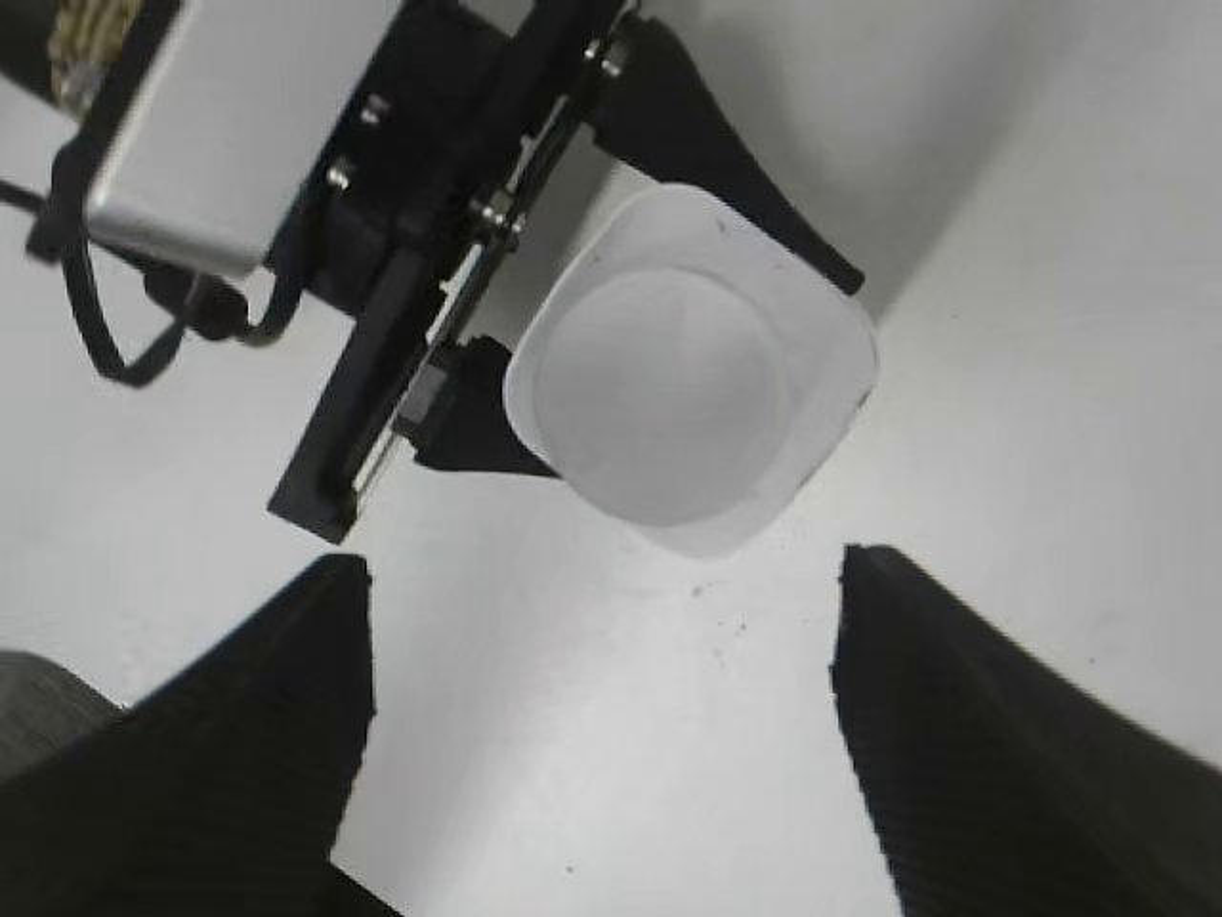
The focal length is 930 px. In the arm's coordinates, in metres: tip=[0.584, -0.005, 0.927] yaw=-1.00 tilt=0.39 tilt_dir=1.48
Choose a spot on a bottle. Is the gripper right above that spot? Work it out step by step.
Bottle: pixel (829, 394)
Where the gripper would land: (662, 547)
Offset right in the image ≈ 0.023 m
Offset up in the image ≈ 0.021 m
Image right, in the arm's axes = (cos(yaw), sin(yaw)) = (cos(-1.00), sin(-1.00)) = (0.540, -0.841)
Image up, in the arm's axes = (-sin(yaw), cos(yaw)) = (0.841, 0.540)
Move = offset right × image right + offset up × image up = 0.023 × (0.540, -0.841) + 0.021 × (0.841, 0.540) = (0.030, -0.008) m
Goal = tip + move = (0.584, -0.005) + (0.030, -0.008) = (0.614, -0.013) m
Distance to move = √(0.030² + (-0.008)²) = 0.031 m
Lined up (within 0.02 m)? 0.031 ≥ 0.02, so no
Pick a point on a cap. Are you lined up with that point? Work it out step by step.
Cap: pixel (669, 373)
Where the gripper would land: (662, 547)
Offset right in the image ≈ 0.001 m
Offset up in the image ≈ 0.028 m
Image right, in the arm's axes = (cos(yaw), sin(yaw)) = (cos(-1.00), sin(-1.00)) = (0.540, -0.841)
Image up, in the arm's axes = (-sin(yaw), cos(yaw)) = (0.841, 0.540)
Move = offset right × image right + offset up × image up = 0.001 × (0.540, -0.841) + 0.028 × (0.841, 0.540) = (0.024, 0.014) m
Goal = tip + move = (0.584, -0.005) + (0.024, 0.014) = (0.608, 0.009) m
Distance to move = √(0.024² + 0.014²) = 0.028 m
Lined up (within 0.02 m)? 0.028 ≥ 0.02, so no
